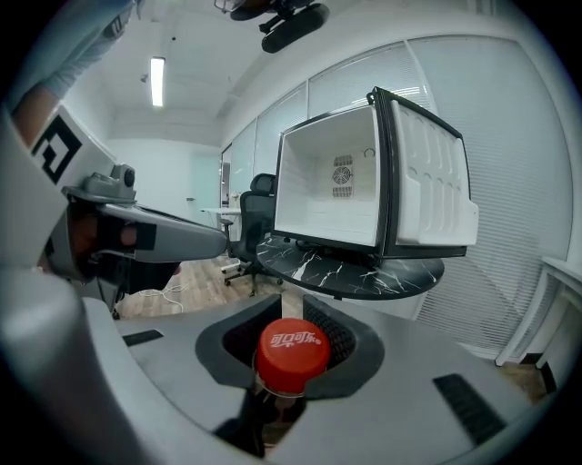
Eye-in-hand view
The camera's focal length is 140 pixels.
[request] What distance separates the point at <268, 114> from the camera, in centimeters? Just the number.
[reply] 160.1
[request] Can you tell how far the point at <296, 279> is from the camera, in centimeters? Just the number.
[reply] 29.1
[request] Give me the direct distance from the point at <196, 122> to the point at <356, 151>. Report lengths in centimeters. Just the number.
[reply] 404.1
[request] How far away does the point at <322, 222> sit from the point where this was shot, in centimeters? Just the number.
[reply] 63.7
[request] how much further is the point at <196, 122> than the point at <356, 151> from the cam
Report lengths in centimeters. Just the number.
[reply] 198.6
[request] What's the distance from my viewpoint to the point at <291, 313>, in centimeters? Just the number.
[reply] 102.7
